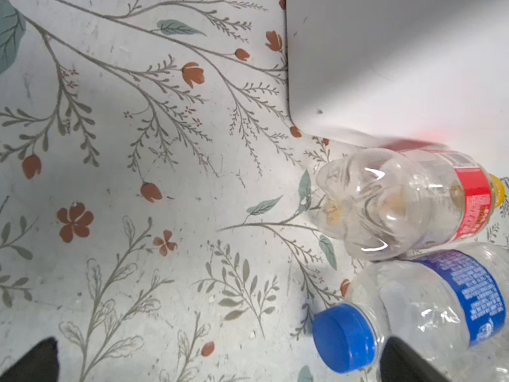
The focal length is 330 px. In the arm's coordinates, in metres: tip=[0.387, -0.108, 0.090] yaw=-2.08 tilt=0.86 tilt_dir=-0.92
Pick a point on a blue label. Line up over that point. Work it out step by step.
Blue label: pixel (473, 283)
Where the gripper would land: (149, 328)
Gap right in the image ≈ 0.181 m
Gap up in the image ≈ 0.019 m
Image right, in the arm's axes = (cos(yaw), sin(yaw)) = (cos(-2.08), sin(-2.08)) = (-0.487, -0.873)
Image up, in the arm's axes = (-sin(yaw), cos(yaw)) = (0.873, -0.487)
Move = gap right * image right + gap up * image up = 0.181 * (-0.487, -0.873) + 0.019 * (0.873, -0.487) = (-0.072, -0.167) m
Target = tip + move = (0.387, -0.108) + (-0.072, -0.167) = (0.315, -0.275) m
Distance to move = sqrt((-0.072)^2 + (-0.167)^2) = 0.182 m
Lined up already (within 0.02 m)? 0.182 >= 0.02, so no
